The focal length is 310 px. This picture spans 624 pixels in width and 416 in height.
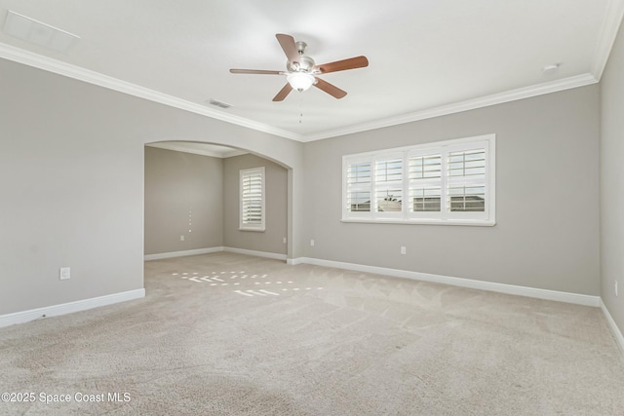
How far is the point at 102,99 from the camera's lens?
369 centimetres

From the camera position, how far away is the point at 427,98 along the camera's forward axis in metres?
4.37

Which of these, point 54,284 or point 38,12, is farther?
point 54,284

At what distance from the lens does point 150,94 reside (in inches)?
160

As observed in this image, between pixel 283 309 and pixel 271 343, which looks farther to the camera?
pixel 283 309

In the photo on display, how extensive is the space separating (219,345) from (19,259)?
7.56 feet

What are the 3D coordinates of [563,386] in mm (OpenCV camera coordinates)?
(1643, 1168, 2029)

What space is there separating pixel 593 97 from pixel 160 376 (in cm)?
517

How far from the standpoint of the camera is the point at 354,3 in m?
2.35

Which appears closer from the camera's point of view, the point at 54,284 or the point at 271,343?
the point at 271,343

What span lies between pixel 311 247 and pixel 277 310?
296 cm

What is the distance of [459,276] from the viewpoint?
4.59 meters

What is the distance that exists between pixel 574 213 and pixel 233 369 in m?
4.15

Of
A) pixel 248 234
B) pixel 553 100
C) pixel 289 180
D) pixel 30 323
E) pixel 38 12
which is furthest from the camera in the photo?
pixel 248 234

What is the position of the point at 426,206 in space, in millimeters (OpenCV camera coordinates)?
(1818, -31, 4922)

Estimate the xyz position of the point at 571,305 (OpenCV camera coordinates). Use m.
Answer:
(3.06, 1.15, 3.65)

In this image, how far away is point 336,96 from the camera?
10.7ft

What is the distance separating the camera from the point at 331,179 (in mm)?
6121

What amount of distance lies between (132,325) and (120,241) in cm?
125

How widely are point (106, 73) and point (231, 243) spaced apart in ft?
17.2

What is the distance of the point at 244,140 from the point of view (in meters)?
5.36

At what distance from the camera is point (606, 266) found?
3.20 metres

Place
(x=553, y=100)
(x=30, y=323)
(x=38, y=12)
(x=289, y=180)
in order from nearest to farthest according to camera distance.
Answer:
(x=38, y=12) → (x=30, y=323) → (x=553, y=100) → (x=289, y=180)
